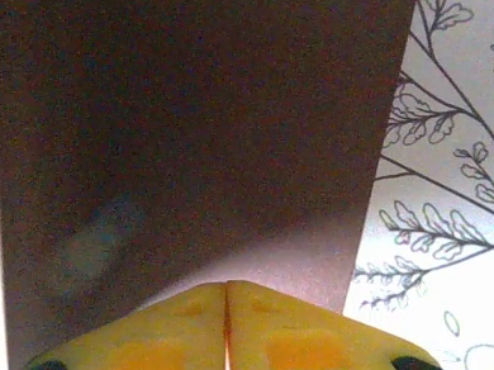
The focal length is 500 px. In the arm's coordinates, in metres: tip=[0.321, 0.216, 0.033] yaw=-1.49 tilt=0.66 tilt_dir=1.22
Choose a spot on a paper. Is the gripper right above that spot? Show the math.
Paper: pixel (193, 29)
Going straight down, the gripper lands at: (263, 276)
Offset right in the picture ≈ -0.008 m
Offset up in the picture ≈ 0.052 m
Picture right, in the arm's axes = (cos(yaw), sin(yaw)) = (cos(-1.49), sin(-1.49)) = (0.081, -0.997)
Picture up, in the arm's axes = (-sin(yaw), cos(yaw)) = (0.997, 0.081)
Move = offset right * picture right + offset up * picture up = -0.008 * (0.081, -0.997) + 0.052 * (0.997, 0.081) = (0.051, 0.012) m
Goal = tip + move = (0.321, 0.216) + (0.051, 0.012) = (0.372, 0.228) m
Length of the move = sqrt(0.051^2 + 0.012^2) = 0.052 m
Lined up (within 0.02 m)? 0.052 >= 0.02, so no
